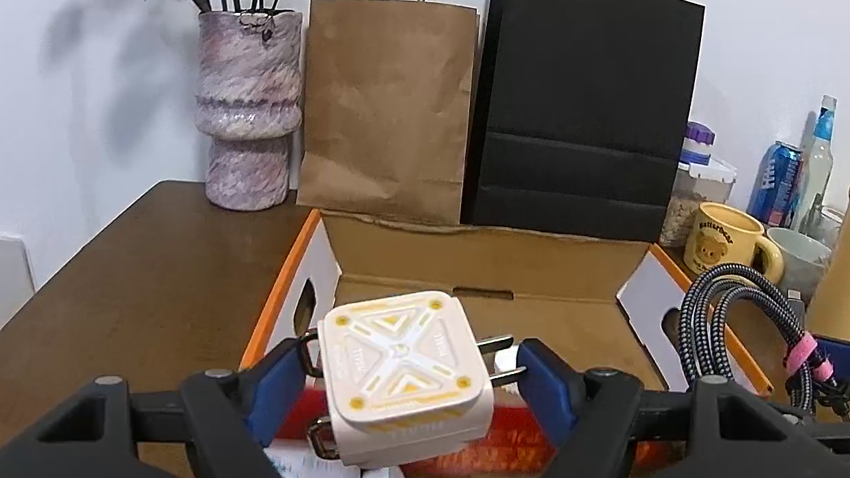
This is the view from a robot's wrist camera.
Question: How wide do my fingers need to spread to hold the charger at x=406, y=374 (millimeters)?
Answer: About 41 mm across.

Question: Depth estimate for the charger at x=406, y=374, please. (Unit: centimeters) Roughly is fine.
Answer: Close to 12 cm.

